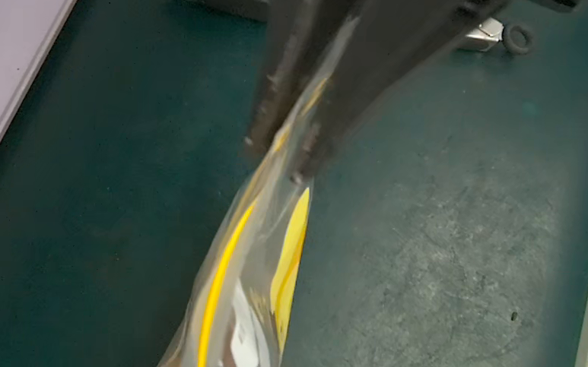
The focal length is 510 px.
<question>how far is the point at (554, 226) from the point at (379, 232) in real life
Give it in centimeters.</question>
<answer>Approximately 10.7 cm</answer>
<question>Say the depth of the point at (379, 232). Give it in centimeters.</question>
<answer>Approximately 33.3 cm</answer>
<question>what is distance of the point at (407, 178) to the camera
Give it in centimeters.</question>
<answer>Approximately 34.4 cm</answer>
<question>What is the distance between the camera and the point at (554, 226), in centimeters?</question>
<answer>Approximately 35.3 cm</answer>
